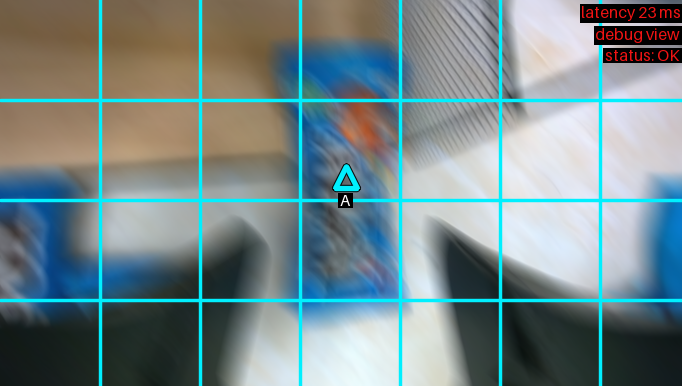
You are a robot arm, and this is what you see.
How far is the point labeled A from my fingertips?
3.4cm
